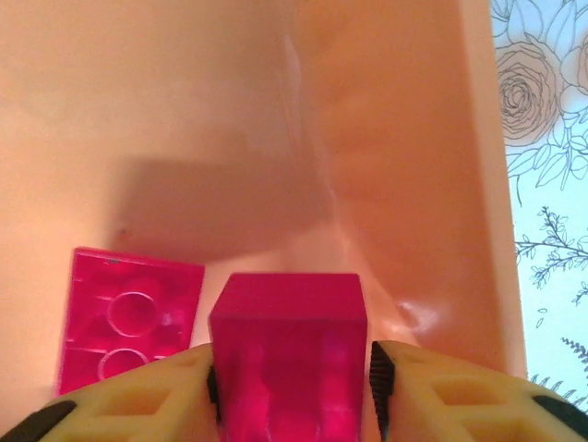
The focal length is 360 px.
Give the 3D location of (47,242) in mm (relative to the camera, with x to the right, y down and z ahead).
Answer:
(-73, 6, 107)

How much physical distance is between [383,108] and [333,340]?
0.184 ft

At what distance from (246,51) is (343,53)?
0.104 feet

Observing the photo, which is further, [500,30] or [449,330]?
[500,30]

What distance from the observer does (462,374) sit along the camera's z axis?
0.070m

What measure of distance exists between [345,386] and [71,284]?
6.9 cm

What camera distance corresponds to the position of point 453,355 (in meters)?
0.087

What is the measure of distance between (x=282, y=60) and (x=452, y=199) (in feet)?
0.230

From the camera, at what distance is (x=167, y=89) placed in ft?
0.353

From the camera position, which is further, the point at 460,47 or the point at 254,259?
the point at 254,259

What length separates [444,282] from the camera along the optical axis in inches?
3.31

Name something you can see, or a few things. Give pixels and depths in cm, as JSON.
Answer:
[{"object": "orange container", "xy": [387, 138], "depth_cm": 9.1}, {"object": "red lego", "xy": [287, 313], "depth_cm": 7.3}]

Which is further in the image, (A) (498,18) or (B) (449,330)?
(A) (498,18)

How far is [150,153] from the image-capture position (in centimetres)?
10.9

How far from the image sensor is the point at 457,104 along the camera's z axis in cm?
6.6

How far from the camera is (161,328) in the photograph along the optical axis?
93 mm

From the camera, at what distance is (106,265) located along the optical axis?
0.088 meters

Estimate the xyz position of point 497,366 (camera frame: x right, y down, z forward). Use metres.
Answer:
(0.043, 0.030, 0.074)
